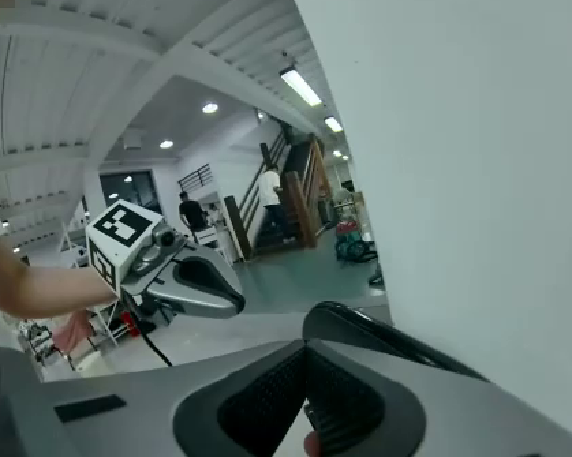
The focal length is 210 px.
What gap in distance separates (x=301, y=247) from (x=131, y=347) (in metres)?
3.222

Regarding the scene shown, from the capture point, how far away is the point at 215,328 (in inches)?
89.98

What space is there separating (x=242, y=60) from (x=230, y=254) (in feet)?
10.899

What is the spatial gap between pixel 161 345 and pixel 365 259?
279.0cm

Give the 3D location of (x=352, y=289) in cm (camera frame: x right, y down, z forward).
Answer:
(58.4, 54.1, 171.1)

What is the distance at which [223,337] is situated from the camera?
2.070m

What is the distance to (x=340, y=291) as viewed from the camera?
177.7 centimetres

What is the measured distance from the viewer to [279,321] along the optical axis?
1.787 meters

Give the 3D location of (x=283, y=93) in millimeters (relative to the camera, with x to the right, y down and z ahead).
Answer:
(-84, -2226, 3131)

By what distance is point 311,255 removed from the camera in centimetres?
313.7

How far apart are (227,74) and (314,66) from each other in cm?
121.2

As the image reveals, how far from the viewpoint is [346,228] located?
2.535 meters

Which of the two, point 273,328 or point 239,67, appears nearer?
point 273,328

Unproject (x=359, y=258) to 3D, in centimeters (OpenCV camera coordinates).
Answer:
(88.4, 35.9, 237.2)

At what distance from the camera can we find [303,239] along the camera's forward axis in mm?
3872

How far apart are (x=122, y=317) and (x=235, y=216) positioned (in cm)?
276.9

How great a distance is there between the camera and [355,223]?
101.32 inches

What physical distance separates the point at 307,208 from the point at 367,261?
1824mm

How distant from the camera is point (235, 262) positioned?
4.301 metres
